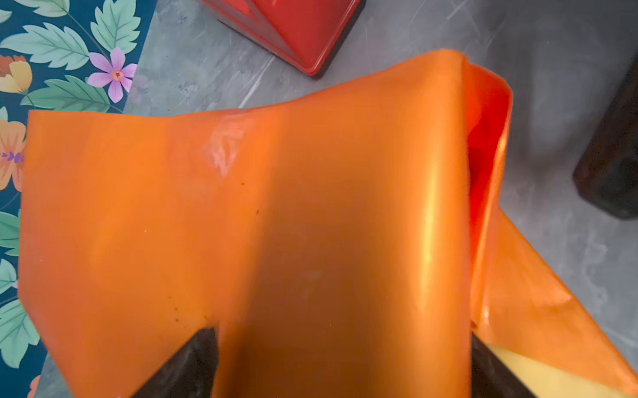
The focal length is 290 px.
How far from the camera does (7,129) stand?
33.5 cm

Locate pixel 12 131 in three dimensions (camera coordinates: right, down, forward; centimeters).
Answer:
(-33.4, -7.1, 33.8)

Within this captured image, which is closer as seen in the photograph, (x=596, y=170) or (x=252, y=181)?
(x=596, y=170)

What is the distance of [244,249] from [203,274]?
2.2 centimetres

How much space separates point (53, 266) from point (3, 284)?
29.1 cm

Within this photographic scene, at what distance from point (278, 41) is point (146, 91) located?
0.815ft

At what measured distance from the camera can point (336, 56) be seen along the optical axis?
0.640ft

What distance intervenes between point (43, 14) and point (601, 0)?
0.496 m

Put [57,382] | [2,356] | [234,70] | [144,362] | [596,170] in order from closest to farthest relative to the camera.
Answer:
1. [596,170]
2. [144,362]
3. [234,70]
4. [57,382]
5. [2,356]

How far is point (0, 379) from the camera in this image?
377 mm

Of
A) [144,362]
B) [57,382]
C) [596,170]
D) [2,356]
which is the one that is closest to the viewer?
[596,170]

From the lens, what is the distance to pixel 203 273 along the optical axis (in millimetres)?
115

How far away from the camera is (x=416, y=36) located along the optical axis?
16.3 centimetres

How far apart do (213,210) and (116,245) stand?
0.058m

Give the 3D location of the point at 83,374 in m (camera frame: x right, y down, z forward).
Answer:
(-0.107, 0.074, 0.145)

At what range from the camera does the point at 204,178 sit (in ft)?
0.395

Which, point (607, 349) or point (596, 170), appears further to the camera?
point (607, 349)

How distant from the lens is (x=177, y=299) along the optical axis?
4.70 inches

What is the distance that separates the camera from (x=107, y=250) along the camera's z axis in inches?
5.60

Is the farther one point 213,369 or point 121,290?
point 121,290

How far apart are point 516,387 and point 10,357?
1.743 ft

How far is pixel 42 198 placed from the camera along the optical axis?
18.2 centimetres

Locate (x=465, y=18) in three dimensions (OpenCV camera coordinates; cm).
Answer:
(7.9, -9.1, 14.7)
